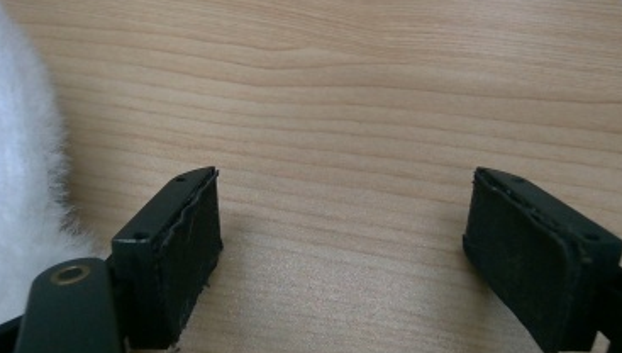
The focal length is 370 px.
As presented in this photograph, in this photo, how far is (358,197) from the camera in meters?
0.110

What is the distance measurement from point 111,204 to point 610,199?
149 mm

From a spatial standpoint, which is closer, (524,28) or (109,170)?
(109,170)

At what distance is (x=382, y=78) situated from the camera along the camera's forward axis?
0.437ft

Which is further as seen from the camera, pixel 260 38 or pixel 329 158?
pixel 260 38

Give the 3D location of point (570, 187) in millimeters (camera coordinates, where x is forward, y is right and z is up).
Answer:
(112, 79, -3)

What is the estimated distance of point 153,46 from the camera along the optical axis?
5.58 inches

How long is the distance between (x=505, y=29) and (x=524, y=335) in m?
0.115

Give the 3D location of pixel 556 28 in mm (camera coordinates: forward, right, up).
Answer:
(146, 99, 60)

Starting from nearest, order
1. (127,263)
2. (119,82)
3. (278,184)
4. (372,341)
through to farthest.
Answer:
(127,263) → (372,341) → (278,184) → (119,82)

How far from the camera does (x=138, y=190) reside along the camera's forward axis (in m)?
0.111

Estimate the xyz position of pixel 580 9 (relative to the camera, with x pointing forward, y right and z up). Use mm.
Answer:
(151, 112, 70)

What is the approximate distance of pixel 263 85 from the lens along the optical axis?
132mm

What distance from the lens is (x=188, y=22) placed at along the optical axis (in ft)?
0.486

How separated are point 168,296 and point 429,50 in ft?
0.408

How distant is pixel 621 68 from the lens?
13.5cm

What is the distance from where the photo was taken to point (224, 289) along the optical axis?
9.7 cm

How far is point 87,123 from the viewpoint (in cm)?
12.4

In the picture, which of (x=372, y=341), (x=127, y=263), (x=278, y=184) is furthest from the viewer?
(x=278, y=184)

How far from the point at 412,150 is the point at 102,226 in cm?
9.6

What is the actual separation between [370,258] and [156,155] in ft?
0.242

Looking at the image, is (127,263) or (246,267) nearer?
(127,263)

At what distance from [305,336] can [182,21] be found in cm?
12.9
